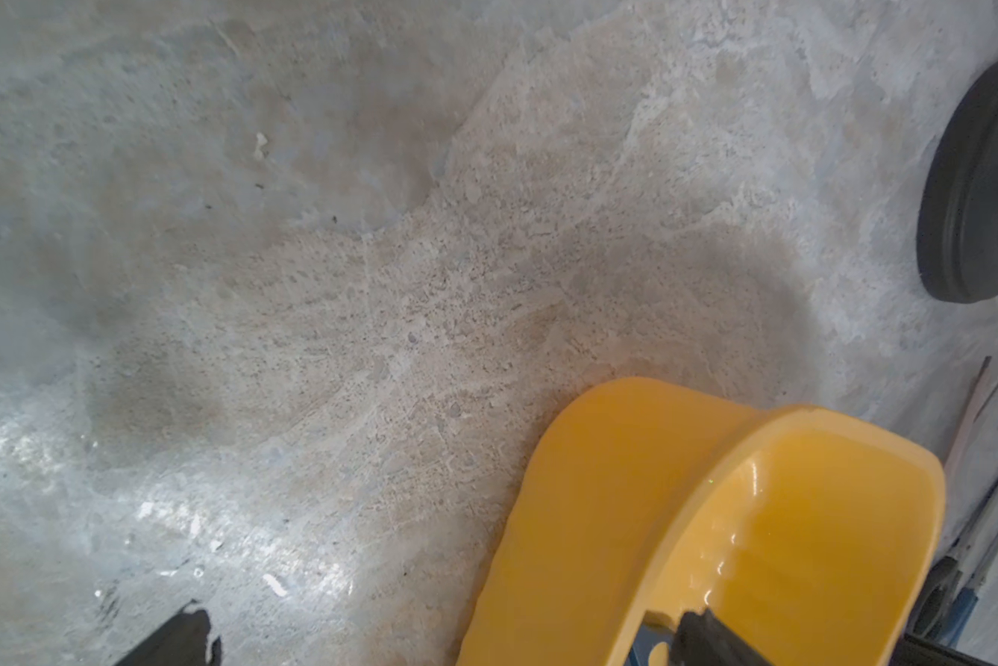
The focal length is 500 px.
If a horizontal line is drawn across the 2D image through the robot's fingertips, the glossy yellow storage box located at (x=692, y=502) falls above it.
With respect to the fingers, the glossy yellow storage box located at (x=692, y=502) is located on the right.
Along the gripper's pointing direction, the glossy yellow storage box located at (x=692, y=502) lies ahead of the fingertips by 1.2 inches.
